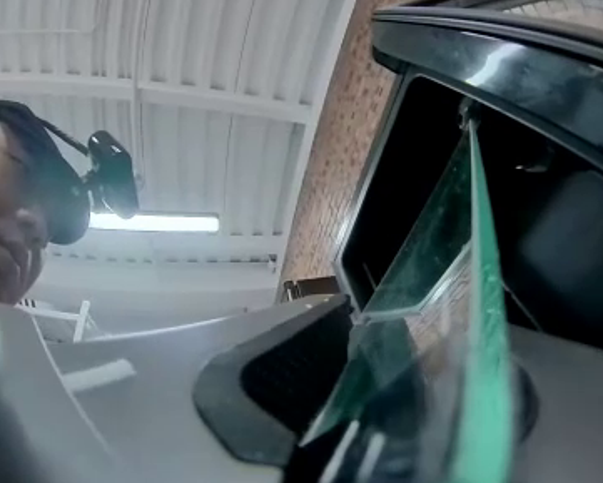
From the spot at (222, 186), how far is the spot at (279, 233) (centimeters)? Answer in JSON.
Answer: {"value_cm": 88}
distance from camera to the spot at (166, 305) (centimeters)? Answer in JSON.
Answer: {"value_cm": 306}
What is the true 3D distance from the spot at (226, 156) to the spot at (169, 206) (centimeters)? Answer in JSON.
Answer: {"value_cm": 81}
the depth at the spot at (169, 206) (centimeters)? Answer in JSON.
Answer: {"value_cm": 250}
